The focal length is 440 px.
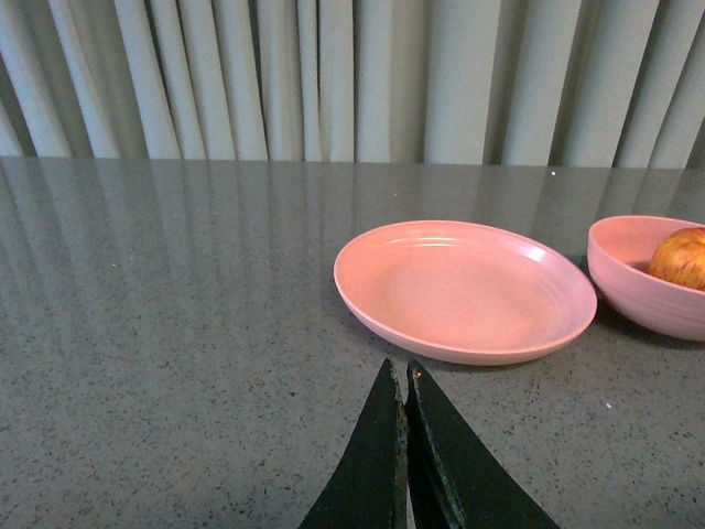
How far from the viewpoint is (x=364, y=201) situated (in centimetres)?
56.7

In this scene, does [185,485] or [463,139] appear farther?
[463,139]

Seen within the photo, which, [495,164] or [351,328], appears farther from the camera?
[495,164]

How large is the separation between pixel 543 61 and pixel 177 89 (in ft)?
1.783

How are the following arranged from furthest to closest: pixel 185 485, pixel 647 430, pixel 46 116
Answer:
pixel 46 116, pixel 647 430, pixel 185 485

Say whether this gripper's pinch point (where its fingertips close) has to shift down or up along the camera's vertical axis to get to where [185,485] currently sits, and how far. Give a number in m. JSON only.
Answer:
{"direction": "down", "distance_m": 0.081}

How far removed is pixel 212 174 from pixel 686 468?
62.4 cm

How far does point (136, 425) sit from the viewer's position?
0.239 meters

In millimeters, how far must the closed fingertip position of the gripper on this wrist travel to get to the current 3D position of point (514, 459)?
162

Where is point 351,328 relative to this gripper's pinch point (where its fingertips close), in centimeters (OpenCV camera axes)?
(-0.9, 2.1, 21.8)

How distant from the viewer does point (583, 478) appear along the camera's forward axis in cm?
21.5

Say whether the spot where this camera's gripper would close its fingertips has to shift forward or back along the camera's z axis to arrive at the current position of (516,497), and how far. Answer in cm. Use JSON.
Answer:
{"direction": "back", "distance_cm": 4.0}

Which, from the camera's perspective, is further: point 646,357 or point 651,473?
point 646,357

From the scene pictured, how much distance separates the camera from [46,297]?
0.353m

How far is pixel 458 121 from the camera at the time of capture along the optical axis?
0.688 metres

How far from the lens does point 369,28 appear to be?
62.0 centimetres

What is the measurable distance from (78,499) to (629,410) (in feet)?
0.967

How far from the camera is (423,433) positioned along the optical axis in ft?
0.246

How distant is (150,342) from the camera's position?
0.304 meters

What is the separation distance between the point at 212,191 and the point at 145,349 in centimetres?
33.7

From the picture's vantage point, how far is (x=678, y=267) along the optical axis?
1.026 feet

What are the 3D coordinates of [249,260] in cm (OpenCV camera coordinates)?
(-9.6, -0.9, 41.2)

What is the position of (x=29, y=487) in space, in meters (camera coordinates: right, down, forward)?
(-0.153, 0.103, 0.207)

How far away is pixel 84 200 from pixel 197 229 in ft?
0.648

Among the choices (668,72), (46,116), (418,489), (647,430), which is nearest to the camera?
(418,489)

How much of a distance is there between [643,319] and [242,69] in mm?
598

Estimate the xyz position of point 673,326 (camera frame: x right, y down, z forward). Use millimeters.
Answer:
(213, 37, 288)
